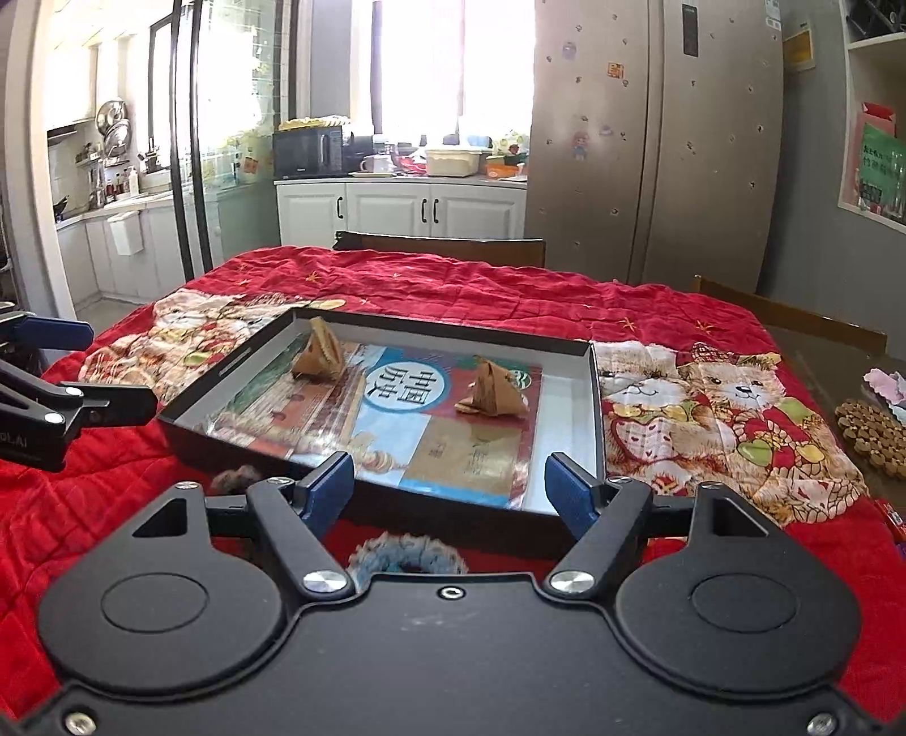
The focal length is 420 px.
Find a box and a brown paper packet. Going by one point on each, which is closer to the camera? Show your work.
Box: pixel (567, 425), depth: about 33.1 cm
Brown paper packet: pixel (322, 359), depth: about 36.8 cm
Comparison: 33.1 < 36.8
Closer to the camera: box
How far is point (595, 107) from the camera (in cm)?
117.2
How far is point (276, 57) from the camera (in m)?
1.870
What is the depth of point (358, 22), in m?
1.837
